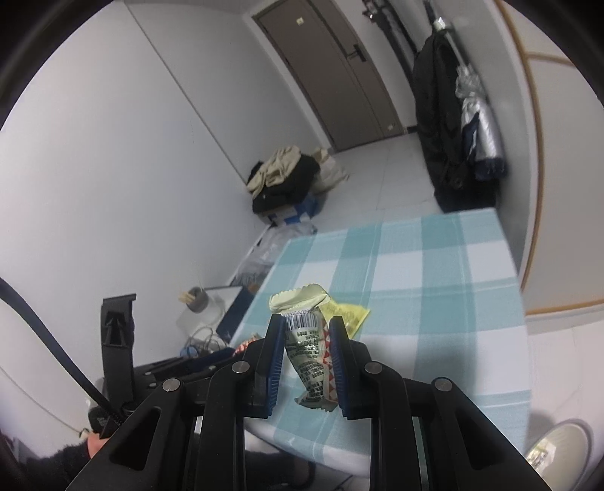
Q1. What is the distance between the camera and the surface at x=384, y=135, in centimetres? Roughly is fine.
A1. Approximately 210 centimetres

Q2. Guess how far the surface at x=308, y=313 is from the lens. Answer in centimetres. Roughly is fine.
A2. Approximately 11 centimetres

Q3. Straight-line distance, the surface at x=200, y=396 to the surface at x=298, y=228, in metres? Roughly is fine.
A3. Approximately 1.22 metres

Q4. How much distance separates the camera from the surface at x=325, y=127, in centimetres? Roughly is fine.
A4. Approximately 226 centimetres

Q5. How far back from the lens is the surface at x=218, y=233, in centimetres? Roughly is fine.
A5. Approximately 123 centimetres

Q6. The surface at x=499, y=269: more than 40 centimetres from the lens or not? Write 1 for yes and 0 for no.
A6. 0

